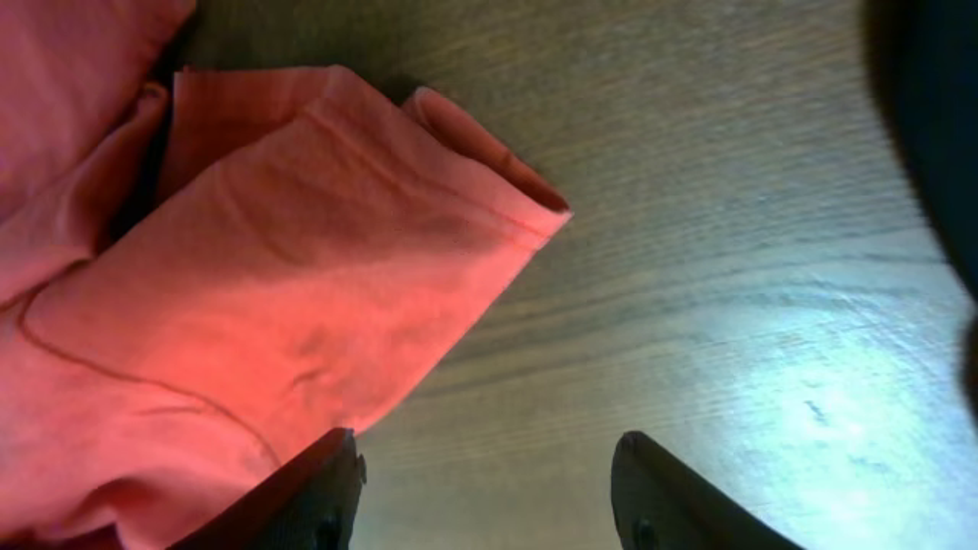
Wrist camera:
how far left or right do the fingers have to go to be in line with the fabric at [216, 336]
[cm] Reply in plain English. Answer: Relative to the jaws, the side-to-side position of the fabric at [216, 336] is 7.9 centimeters to the left.
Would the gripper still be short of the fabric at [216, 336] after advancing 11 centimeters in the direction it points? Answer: no
